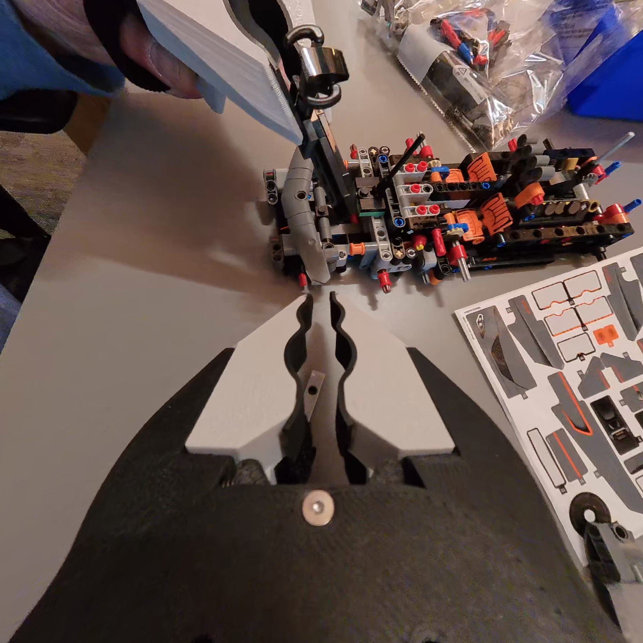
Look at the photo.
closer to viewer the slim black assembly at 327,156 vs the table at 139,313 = the slim black assembly
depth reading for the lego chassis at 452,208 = 18.6 centimeters
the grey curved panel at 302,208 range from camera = 15.7 centimeters
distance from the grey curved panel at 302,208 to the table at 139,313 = 11.8 centimeters
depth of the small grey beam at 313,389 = 15.9 centimeters
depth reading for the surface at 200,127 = 21.4 centimeters
